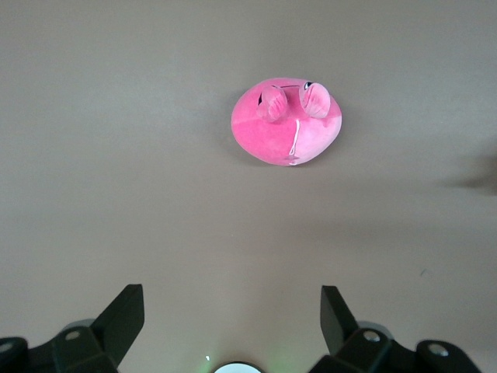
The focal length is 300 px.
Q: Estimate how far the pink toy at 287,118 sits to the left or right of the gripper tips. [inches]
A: I'd say 2.6in right.
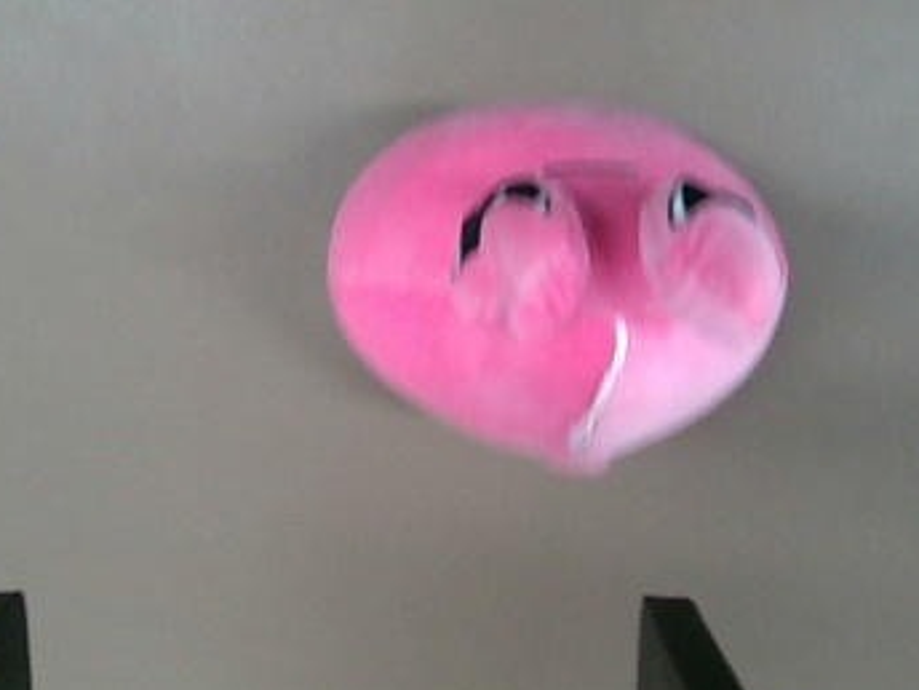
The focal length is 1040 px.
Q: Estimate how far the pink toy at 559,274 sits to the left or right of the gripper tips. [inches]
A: I'd say 2.4in right.
